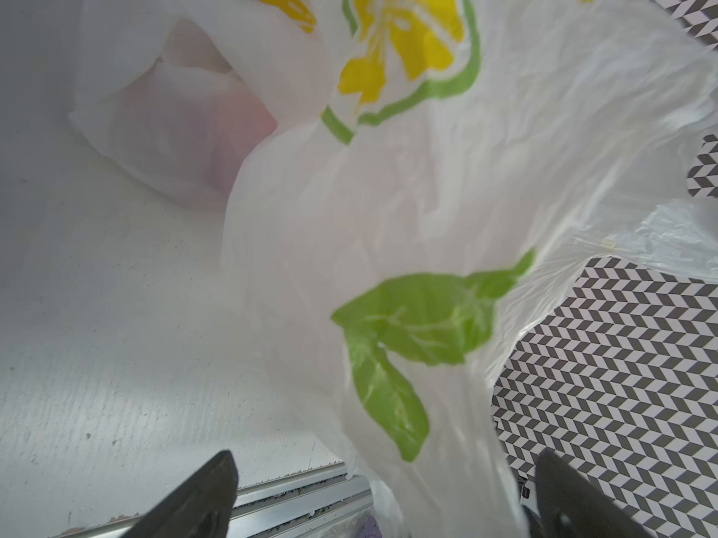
Which sits closer to the camera, the spot at (63, 132) or the spot at (177, 300), in this frame?

The spot at (63, 132)

I want to know how far the spot at (607, 477) is from the camera.

Approximately 54.7 cm

Give me the range from the camera to the spot at (53, 254).

Approximately 17.6 cm

I need to know which is nearer the camera, the spot at (716, 310) or the spot at (229, 418).

The spot at (229, 418)

What distance is the spot at (707, 192) from the camera at?

Approximately 55.2 cm

